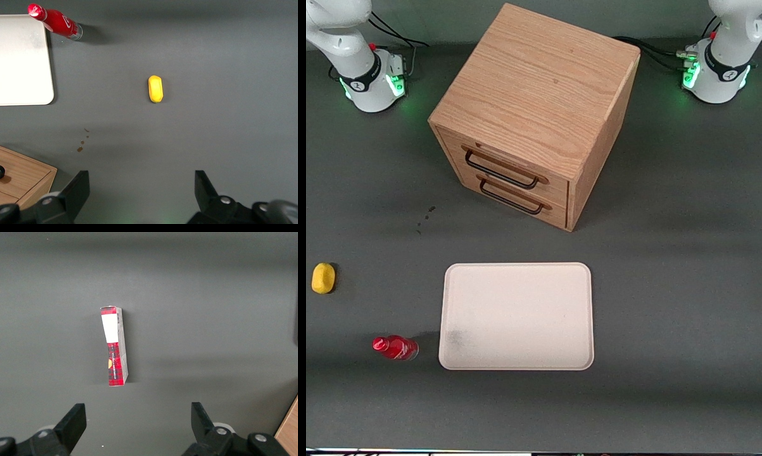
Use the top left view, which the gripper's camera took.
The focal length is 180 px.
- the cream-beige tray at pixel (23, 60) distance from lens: 22 in
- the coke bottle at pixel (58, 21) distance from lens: 16 in
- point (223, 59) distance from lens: 22 in
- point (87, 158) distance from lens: 25 in
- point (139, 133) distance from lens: 24 in
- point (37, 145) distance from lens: 24 in
